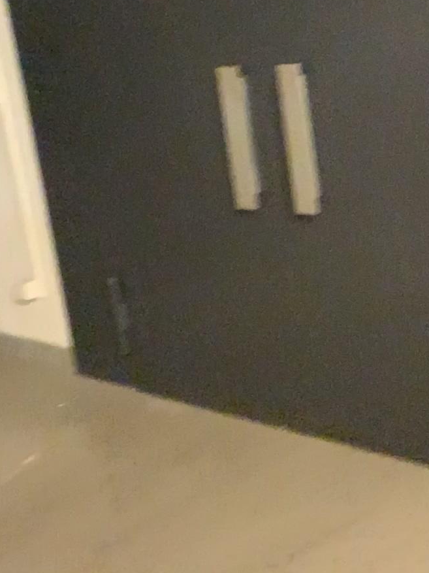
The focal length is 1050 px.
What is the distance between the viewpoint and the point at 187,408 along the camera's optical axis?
379 cm

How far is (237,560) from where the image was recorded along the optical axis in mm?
2835

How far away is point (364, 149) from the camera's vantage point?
296cm

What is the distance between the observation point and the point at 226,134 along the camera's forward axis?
3320 millimetres

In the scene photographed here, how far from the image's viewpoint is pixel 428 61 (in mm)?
2707

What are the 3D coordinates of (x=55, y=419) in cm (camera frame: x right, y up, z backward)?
(-56, -46, -386)

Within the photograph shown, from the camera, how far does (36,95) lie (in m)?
4.01

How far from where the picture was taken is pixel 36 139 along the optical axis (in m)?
4.11

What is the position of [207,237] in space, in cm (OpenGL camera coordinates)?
(-2, 17, -357)

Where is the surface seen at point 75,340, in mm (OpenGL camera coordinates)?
(-552, -209, -4310)

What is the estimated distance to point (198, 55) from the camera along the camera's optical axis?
10.9 ft

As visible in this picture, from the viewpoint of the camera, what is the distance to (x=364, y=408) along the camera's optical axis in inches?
130
